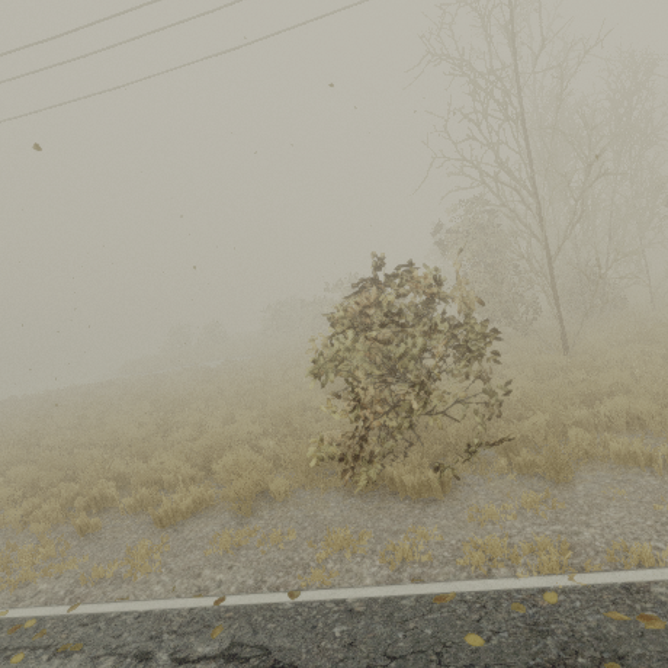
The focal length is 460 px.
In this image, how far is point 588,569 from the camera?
13.5 ft

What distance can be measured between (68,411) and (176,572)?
14755 mm

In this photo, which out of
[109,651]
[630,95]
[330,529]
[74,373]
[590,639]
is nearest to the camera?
[590,639]

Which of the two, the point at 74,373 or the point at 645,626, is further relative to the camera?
the point at 74,373

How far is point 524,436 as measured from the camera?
753 cm

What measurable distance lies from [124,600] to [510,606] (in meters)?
4.04

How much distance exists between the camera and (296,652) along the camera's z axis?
3.72 metres

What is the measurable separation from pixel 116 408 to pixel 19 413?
6.91 metres

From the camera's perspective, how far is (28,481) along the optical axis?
9.75 metres

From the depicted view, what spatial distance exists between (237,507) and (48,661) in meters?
2.89

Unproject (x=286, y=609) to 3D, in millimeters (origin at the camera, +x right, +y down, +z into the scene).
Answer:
(-442, 2567, 4318)

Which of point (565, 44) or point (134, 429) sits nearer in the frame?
point (134, 429)

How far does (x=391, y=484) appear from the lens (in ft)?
21.9

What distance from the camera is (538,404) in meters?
8.08

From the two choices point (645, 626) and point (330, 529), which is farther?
point (330, 529)

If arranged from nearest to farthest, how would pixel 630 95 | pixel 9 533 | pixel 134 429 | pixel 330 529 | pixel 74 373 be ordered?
1. pixel 330 529
2. pixel 9 533
3. pixel 134 429
4. pixel 630 95
5. pixel 74 373

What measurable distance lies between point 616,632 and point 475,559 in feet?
4.63

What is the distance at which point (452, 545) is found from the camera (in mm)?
5100

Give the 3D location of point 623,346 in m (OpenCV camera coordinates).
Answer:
(7.55, 0.34, 12.17)

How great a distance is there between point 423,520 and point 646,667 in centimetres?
287

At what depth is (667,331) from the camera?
12052 mm
